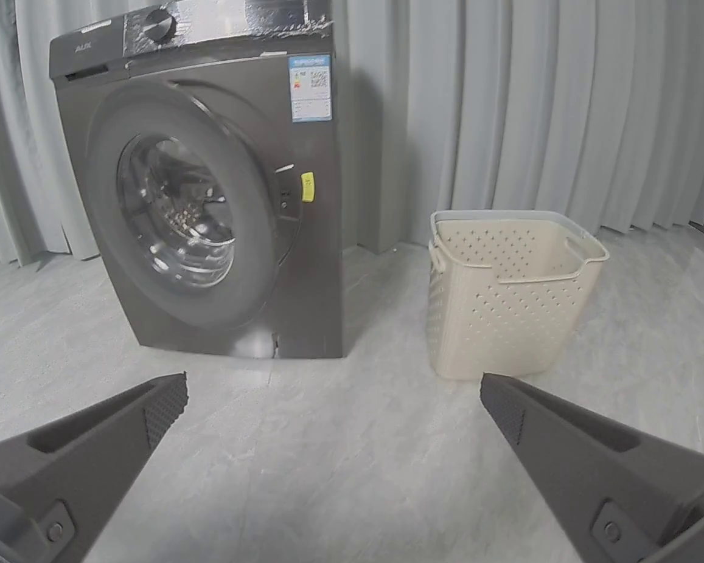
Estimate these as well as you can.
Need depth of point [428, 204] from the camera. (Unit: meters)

1.203 m.

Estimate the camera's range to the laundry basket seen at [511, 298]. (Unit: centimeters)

61.6 cm.

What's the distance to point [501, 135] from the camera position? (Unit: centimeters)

105.3 cm.

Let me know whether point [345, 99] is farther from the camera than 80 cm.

Yep.

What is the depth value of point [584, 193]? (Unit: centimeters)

119.6 cm.

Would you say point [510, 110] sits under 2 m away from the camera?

Yep.

